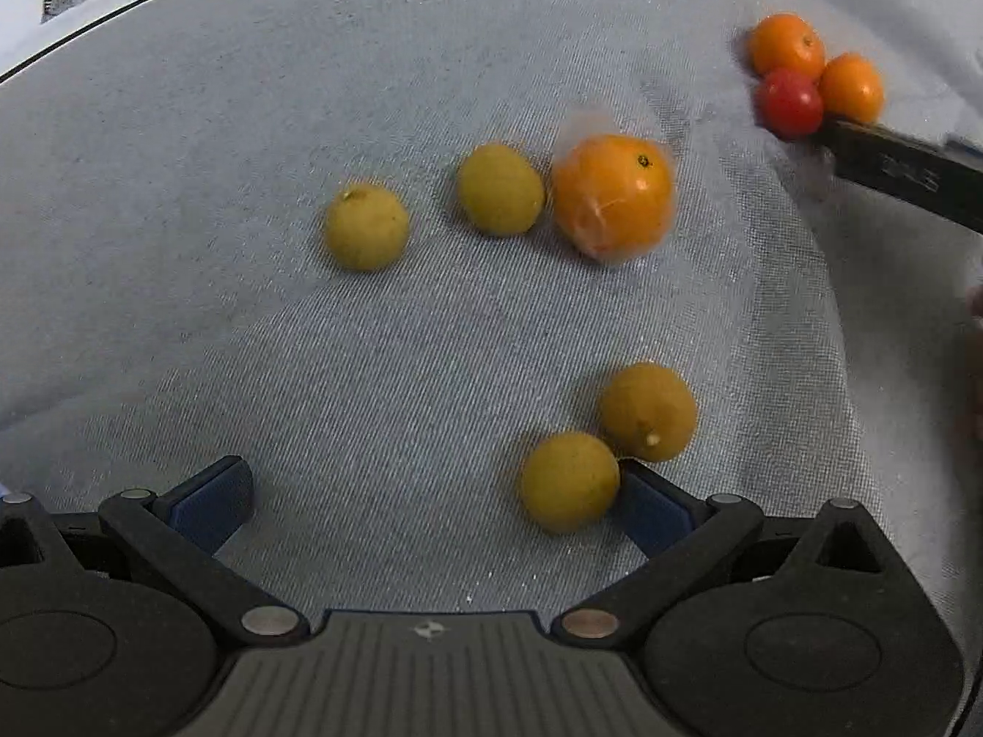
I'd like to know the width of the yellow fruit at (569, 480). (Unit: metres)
Probably around 0.026 m.

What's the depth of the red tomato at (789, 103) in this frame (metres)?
Somewhere near 0.174 m.

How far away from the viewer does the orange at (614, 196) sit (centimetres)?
Roughly 13.8 cm from the viewpoint.

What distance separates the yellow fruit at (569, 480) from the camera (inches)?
I'd say 5.0 in.

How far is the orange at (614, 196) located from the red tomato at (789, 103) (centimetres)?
It's about 11.6 cm.

